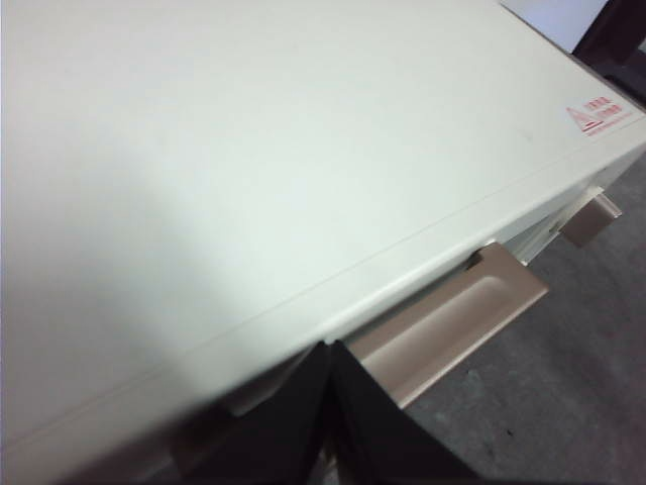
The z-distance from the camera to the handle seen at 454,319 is 15.1 cm.
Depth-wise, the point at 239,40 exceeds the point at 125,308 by 8.0 cm.
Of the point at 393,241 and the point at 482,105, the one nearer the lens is the point at 393,241.
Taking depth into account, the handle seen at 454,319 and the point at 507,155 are 8.0 cm apart.
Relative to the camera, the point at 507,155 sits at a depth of 19.0 cm.
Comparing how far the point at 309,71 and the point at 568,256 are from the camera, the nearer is the point at 309,71.
